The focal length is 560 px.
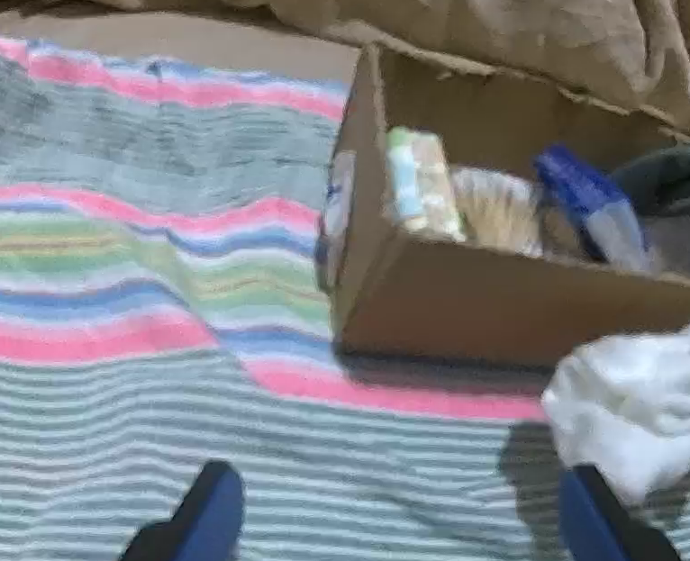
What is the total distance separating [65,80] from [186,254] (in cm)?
13.0

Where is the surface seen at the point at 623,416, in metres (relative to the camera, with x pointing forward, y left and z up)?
(0.140, -0.080, -0.038)

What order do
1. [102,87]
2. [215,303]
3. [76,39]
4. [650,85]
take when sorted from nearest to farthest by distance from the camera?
[215,303]
[102,87]
[76,39]
[650,85]

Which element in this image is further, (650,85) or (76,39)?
(650,85)

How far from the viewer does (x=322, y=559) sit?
0.140 m

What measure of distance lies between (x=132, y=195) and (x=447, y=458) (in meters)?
0.183

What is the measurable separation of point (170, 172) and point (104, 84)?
0.212ft

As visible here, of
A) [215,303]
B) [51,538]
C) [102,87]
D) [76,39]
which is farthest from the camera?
[76,39]

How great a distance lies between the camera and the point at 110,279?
0.193 meters

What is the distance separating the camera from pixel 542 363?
0.205m

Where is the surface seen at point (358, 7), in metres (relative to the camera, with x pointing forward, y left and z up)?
(0.403, -0.007, 0.218)

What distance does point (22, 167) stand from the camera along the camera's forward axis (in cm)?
24.1

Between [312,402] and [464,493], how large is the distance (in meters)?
0.058

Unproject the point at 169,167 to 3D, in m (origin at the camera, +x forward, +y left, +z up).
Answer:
(0.265, 0.088, 0.057)

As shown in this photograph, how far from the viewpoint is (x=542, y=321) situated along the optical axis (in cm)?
18.1

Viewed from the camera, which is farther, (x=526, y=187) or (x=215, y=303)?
(x=526, y=187)

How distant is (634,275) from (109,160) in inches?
9.42

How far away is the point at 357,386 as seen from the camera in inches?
7.43

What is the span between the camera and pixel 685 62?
16.38 inches

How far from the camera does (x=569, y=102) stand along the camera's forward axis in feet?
0.813

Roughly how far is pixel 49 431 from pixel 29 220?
0.096 metres

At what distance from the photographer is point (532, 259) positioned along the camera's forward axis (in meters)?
0.155

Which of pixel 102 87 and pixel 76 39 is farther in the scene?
pixel 76 39
